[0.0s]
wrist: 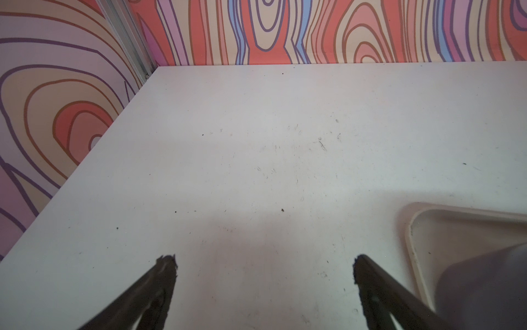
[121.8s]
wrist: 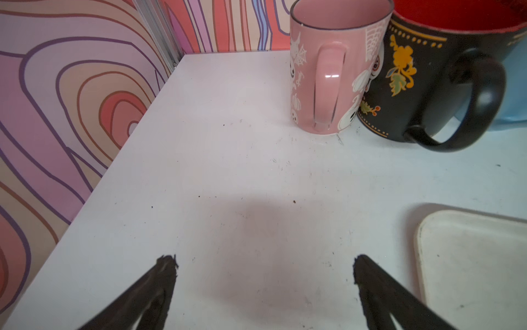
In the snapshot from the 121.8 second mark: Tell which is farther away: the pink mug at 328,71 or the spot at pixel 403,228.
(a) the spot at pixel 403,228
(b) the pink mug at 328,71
(a)
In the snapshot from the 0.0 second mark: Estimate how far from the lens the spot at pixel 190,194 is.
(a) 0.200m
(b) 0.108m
(a)
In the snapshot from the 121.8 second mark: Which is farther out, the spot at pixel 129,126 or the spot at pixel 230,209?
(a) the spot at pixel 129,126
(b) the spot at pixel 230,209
(a)
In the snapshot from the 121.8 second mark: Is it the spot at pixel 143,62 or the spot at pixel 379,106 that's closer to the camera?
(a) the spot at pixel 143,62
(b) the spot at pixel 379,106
(b)
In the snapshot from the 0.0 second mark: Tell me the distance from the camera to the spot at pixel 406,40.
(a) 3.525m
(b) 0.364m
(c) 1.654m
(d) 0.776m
(b)
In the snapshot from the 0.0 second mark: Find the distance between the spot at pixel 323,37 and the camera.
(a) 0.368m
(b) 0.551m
(a)
